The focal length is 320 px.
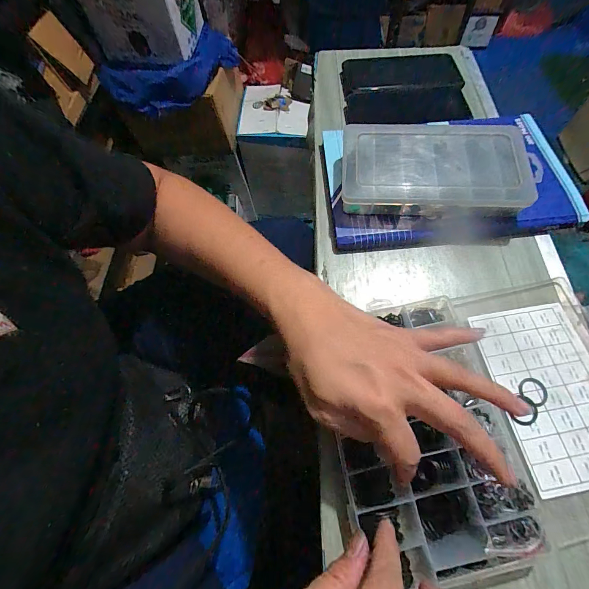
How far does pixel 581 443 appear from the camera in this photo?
25.5 cm

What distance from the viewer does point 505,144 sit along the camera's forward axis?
0.322m

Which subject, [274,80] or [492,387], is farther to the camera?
[274,80]

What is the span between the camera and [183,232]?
0.949ft

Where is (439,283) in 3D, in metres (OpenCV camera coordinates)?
(0.154, -0.013, 0.322)

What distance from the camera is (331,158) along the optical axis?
0.383m

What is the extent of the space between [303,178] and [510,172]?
833 mm

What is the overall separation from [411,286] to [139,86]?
867 mm

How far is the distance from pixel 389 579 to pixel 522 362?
0.214m

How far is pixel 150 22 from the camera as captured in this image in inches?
26.77

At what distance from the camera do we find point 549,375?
0.911 feet

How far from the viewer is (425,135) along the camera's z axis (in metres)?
0.333

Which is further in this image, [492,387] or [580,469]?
[580,469]

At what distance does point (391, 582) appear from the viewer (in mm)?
173

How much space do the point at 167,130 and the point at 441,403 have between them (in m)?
1.056

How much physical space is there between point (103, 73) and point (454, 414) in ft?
3.388

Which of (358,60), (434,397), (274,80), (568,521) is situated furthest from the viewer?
(274,80)

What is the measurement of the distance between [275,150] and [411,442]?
1003 millimetres

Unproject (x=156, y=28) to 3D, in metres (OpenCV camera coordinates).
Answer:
(-0.308, -0.604, 0.690)

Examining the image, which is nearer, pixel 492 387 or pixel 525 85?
pixel 492 387

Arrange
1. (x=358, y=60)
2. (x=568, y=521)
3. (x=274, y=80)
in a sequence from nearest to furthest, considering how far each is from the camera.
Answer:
1. (x=568, y=521)
2. (x=358, y=60)
3. (x=274, y=80)

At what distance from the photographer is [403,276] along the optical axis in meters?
0.327

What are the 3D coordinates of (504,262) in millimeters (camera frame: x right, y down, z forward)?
(233, -36, 329)
